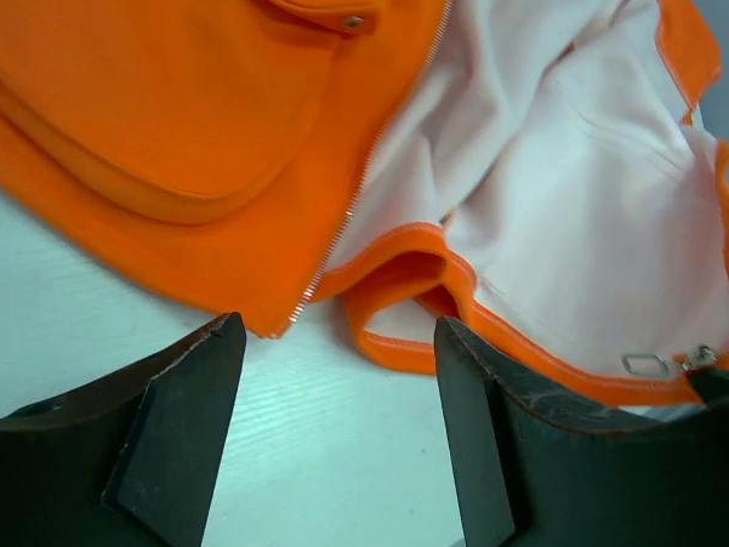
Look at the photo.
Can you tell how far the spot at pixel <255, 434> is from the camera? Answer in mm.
259
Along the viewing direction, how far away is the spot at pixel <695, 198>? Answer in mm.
356
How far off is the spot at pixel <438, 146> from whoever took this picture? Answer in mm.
309
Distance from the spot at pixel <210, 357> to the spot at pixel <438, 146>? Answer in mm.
233
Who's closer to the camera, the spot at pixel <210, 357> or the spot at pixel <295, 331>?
spot at pixel <210, 357>
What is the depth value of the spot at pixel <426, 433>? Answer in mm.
323
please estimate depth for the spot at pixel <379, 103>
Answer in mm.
294
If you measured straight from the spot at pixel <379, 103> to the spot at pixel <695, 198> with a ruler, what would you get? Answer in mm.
251
